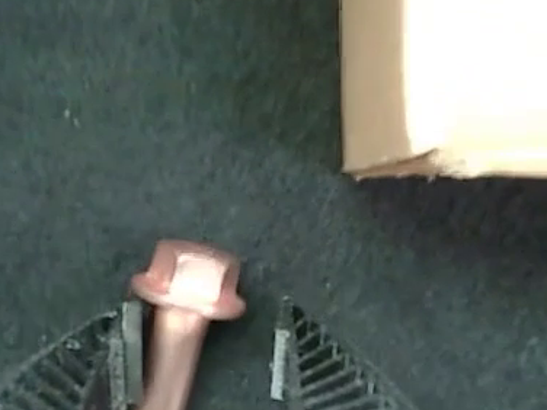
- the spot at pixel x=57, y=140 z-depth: 12.7 centimetres
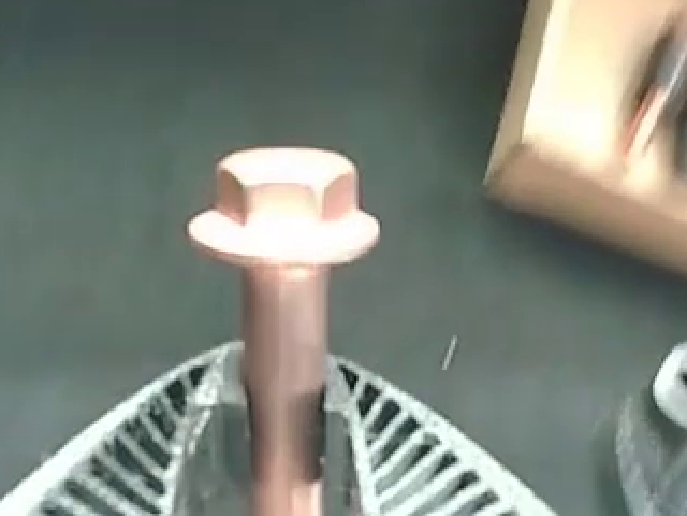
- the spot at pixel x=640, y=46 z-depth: 43.3 centimetres
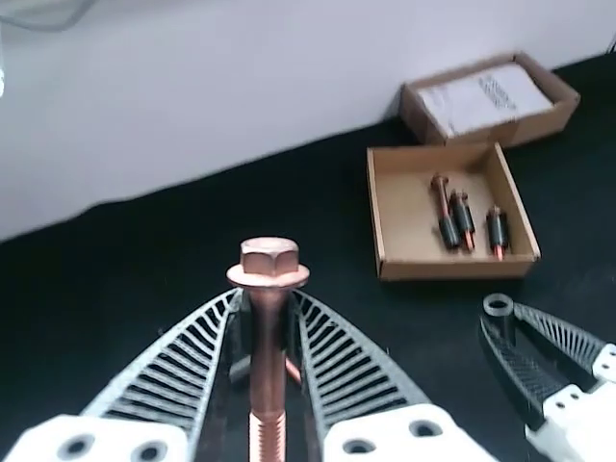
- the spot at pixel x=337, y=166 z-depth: 59.1 centimetres
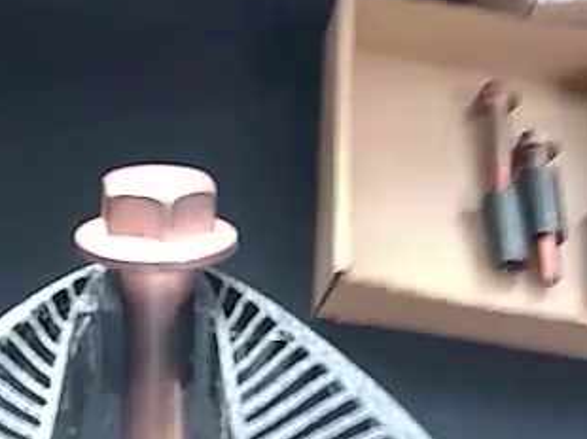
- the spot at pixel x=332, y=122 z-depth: 37.3 centimetres
